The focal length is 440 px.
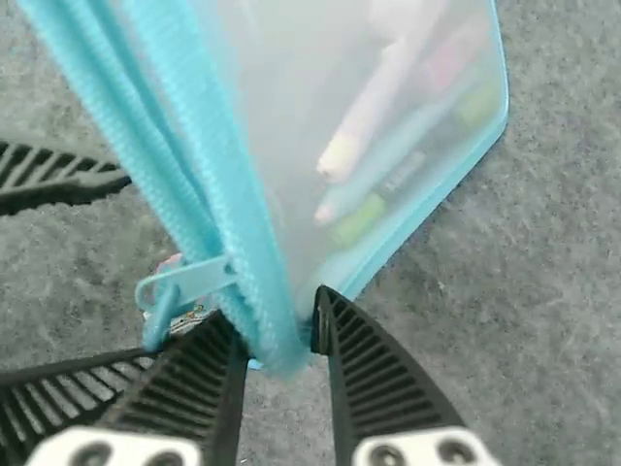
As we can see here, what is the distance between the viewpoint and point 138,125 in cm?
8.5

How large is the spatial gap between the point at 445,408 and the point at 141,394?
57 millimetres

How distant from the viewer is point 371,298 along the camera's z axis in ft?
0.733

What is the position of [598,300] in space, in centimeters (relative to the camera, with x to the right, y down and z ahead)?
(15.0, 3.6, 23.7)

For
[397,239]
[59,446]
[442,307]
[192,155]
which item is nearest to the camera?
[59,446]

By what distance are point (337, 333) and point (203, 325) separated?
0.032 m

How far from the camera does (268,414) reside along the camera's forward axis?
0.213 metres

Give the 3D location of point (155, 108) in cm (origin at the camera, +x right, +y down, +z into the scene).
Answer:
(-3.2, -2.4, 8.4)

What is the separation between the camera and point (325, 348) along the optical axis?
0.109 m

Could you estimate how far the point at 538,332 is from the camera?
232 mm

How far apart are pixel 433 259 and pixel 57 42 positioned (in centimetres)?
19.1

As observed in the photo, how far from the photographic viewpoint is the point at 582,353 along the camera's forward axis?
0.768 ft

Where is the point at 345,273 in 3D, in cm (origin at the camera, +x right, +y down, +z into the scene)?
(1.0, 1.5, 16.8)

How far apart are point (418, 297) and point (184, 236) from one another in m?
0.156

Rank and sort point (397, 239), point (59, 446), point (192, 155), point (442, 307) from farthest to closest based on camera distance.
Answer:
point (442, 307) > point (397, 239) > point (192, 155) > point (59, 446)

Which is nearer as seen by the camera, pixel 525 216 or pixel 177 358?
pixel 177 358

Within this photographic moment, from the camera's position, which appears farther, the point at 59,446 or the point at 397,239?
the point at 397,239

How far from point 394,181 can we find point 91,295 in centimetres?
15.0

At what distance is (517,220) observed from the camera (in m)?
0.235

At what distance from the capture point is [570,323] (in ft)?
0.770

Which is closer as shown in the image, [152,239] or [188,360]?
[188,360]

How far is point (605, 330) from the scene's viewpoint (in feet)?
0.776

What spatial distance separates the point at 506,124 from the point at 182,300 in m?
0.206
